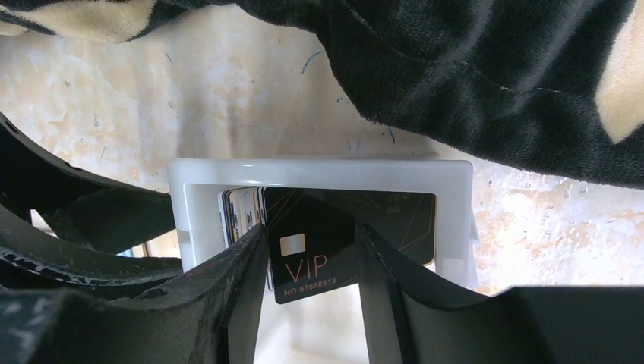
Question: Which way, and how far, should the hand shift sideways to be centered on the tray near (x=320, y=174)?
Answer: 0.3 centimeters right

Question: Please estimate the fingertips' distance from the black VIP card near (x=311, y=262).
Answer: Around 1.5 centimeters

